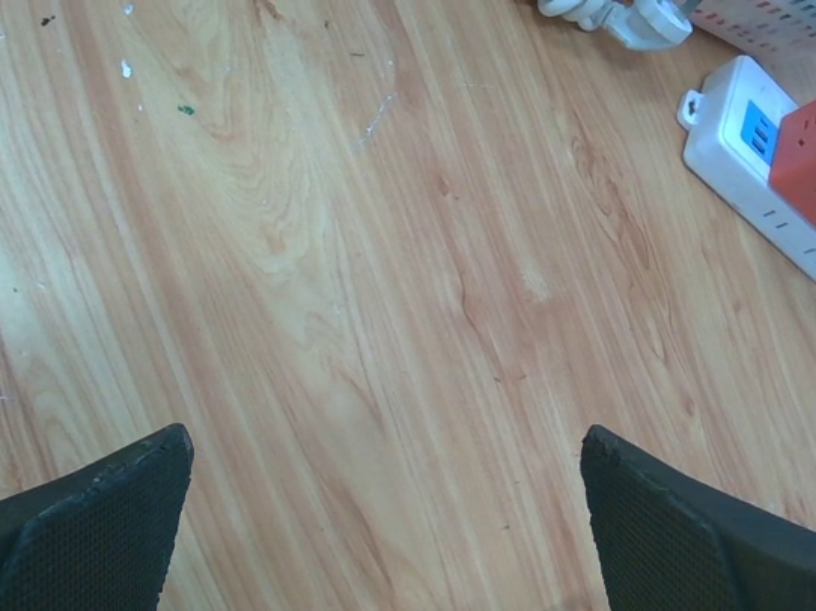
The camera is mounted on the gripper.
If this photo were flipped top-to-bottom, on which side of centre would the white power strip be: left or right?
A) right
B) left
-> A
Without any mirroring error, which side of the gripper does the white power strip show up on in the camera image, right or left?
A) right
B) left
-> A
